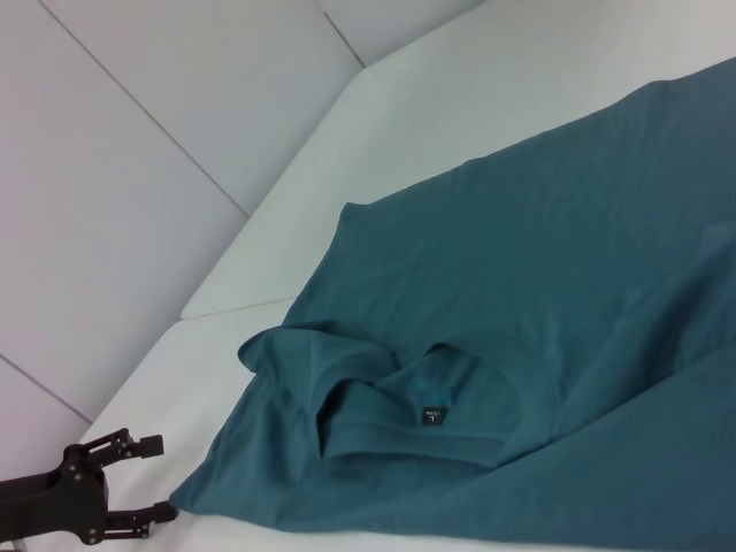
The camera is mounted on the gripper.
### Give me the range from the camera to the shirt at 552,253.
approx. 508 millimetres

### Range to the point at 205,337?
approx. 858 millimetres

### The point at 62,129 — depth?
approx. 933 millimetres

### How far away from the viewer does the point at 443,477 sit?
approx. 421 millimetres

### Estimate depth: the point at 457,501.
approx. 397 millimetres

